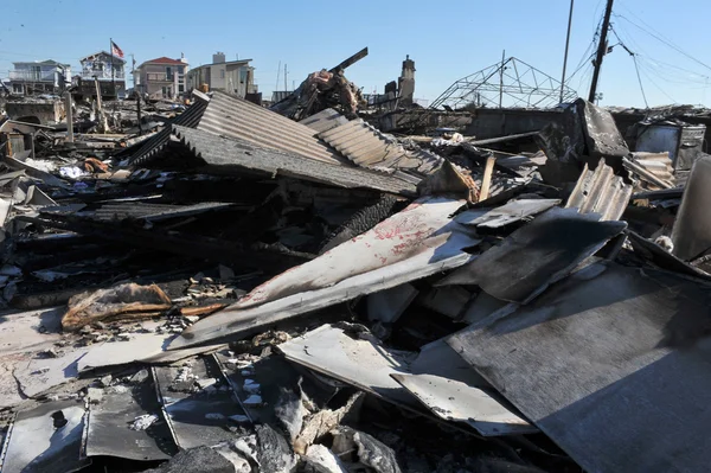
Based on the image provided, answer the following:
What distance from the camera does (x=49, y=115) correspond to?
2184 centimetres

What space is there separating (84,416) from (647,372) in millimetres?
2822

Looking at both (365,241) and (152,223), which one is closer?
(365,241)

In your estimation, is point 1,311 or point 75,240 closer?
point 1,311

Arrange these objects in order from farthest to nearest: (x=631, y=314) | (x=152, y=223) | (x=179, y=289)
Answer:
1. (x=152, y=223)
2. (x=179, y=289)
3. (x=631, y=314)

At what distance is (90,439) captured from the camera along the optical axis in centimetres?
249

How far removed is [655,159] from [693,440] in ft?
23.2

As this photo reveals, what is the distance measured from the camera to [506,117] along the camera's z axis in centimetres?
1546

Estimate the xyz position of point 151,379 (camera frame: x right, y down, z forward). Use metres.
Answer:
(-1.16, 0.81, 3.14)

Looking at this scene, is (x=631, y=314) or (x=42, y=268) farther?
(x=42, y=268)

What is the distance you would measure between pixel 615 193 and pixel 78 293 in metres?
4.81

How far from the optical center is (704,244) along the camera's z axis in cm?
480

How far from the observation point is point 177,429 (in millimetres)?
2664

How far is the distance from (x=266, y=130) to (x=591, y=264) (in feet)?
13.4

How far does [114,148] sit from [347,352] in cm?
1438

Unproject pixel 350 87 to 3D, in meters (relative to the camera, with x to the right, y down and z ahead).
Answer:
(-0.12, -3.36, 12.46)

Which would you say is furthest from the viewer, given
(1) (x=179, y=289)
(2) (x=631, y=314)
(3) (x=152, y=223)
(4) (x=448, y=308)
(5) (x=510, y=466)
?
(3) (x=152, y=223)

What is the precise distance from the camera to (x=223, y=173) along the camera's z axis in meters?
4.73

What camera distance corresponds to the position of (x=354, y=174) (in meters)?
5.48

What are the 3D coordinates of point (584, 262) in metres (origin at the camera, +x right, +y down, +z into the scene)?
(1.48, 0.17, 3.57)

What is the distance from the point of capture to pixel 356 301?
3908mm

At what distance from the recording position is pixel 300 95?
12211mm

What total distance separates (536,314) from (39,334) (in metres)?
3.38
